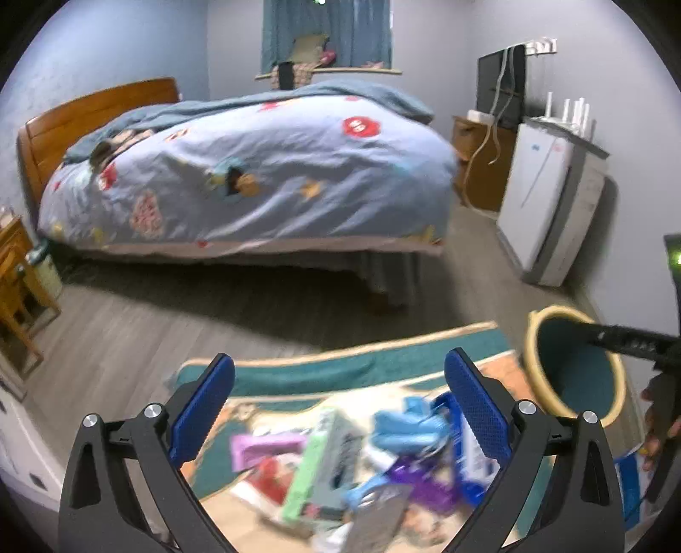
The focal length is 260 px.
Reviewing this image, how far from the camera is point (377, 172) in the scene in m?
0.444

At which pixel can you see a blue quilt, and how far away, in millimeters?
(256, 170), 516 millimeters

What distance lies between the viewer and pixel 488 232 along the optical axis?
112.5 cm

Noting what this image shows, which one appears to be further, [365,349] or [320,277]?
[320,277]

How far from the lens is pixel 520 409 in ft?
0.198

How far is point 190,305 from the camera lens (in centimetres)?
75.2

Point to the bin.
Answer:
(575,370)

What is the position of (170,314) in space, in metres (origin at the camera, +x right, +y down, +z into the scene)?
(-0.554, 0.106, 0.721)

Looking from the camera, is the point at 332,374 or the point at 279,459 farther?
the point at 332,374

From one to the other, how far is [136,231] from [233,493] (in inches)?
31.21

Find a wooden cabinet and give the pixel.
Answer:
[481,170]

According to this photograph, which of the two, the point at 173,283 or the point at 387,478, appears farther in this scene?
the point at 173,283

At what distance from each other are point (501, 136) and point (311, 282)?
3.950 ft

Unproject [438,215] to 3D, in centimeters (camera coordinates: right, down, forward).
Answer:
(17.9, -12.0, 44.6)

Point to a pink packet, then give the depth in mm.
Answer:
(264, 447), 246 mm

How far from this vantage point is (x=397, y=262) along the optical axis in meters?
0.590

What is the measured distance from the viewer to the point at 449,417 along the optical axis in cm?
23.4

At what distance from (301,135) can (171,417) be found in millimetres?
546

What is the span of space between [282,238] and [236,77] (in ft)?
10.369

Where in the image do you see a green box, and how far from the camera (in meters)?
(324, 464), 0.202 meters

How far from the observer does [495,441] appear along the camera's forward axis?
0.060m

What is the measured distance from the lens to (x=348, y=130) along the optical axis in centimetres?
46.3

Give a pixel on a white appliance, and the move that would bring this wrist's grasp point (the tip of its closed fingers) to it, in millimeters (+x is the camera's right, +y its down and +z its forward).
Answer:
(549, 204), offset (704, -292, 513)
